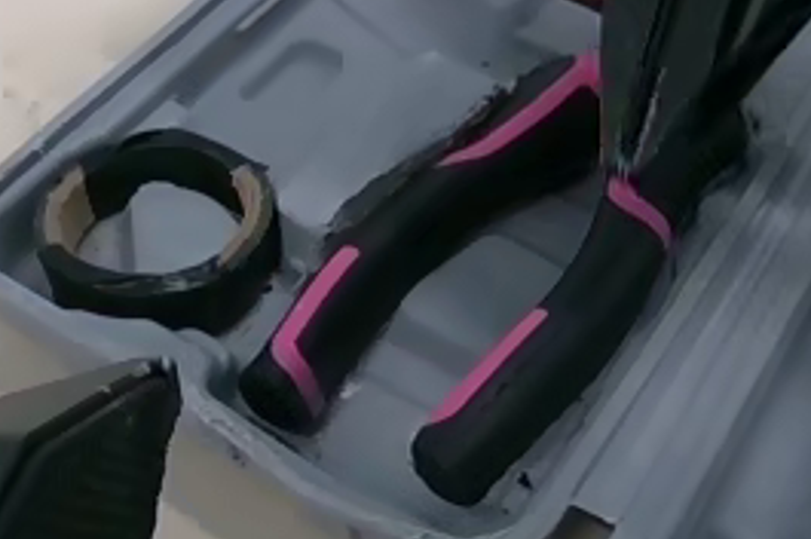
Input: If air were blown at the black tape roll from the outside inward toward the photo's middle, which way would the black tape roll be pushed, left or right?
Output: right
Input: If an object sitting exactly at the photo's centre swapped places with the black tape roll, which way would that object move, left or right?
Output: left
